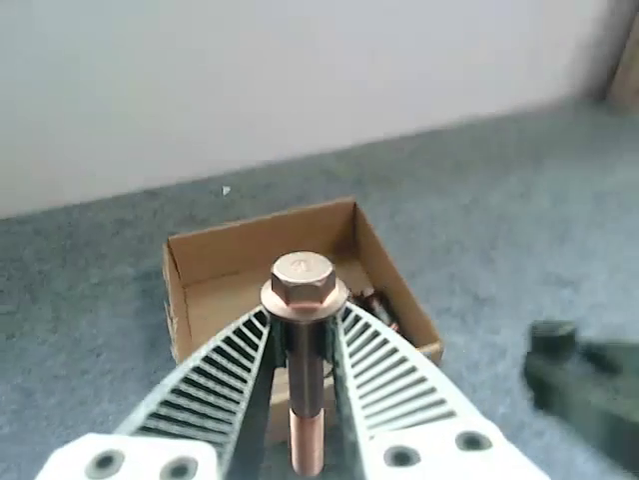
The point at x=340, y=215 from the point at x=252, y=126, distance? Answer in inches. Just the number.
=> 6.3
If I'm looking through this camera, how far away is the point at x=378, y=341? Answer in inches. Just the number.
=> 4.1
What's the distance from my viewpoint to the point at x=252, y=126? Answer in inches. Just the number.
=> 18.2
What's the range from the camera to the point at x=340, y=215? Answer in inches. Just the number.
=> 14.6
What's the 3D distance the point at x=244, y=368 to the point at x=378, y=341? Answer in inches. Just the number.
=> 1.2
